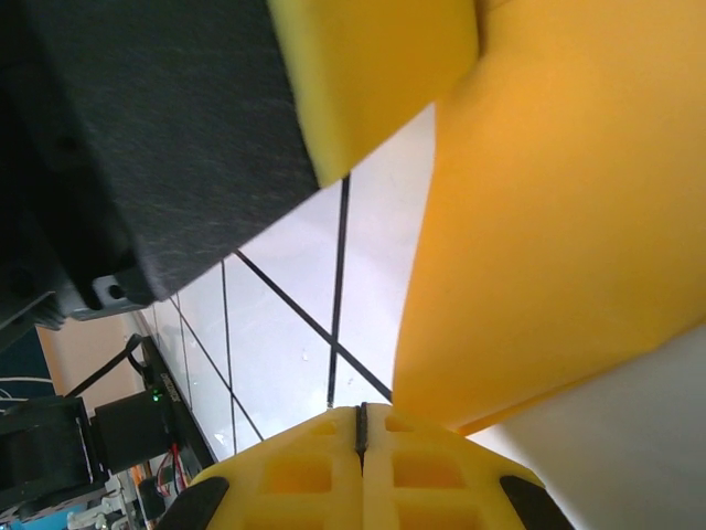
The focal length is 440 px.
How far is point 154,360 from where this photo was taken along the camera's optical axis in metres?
0.454

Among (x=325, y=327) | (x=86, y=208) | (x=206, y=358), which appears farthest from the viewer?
(x=206, y=358)

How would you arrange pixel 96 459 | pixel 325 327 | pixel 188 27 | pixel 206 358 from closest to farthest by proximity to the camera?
1. pixel 188 27
2. pixel 325 327
3. pixel 206 358
4. pixel 96 459

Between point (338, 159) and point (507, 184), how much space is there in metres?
0.035

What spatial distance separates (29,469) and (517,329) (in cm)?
39.0

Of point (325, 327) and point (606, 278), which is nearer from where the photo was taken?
point (606, 278)

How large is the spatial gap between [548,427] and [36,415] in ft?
1.319

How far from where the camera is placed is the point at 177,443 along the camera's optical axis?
39.8cm

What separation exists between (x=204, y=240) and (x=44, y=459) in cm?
37.2

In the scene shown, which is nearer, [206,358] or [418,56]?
[418,56]

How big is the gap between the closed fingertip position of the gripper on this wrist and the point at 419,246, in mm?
43

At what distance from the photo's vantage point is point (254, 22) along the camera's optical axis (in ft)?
0.180

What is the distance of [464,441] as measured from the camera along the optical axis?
0.073 meters

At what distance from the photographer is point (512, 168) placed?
0.078 metres

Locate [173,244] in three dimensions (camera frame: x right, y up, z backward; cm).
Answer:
(-2.8, 0.4, -6.7)

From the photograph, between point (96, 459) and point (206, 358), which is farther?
point (96, 459)

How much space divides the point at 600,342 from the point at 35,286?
0.097 metres

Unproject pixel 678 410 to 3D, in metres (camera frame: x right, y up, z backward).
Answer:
(0.048, -0.021, -0.064)

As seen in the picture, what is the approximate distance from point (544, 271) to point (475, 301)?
1.7 cm

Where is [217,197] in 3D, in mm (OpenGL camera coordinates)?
(-20, 11, -64)

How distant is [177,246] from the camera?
0.067m

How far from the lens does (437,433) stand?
0.076 meters

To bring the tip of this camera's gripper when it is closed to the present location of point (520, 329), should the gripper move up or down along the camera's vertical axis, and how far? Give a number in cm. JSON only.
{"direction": "up", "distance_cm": 2.3}

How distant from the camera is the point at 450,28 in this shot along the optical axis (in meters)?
0.070

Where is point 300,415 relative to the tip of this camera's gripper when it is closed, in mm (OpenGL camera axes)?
(-24, -26, -88)

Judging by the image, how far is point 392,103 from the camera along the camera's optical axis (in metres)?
0.065

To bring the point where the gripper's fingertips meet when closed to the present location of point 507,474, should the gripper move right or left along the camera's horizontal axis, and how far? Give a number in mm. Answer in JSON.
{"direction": "right", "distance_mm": 21}
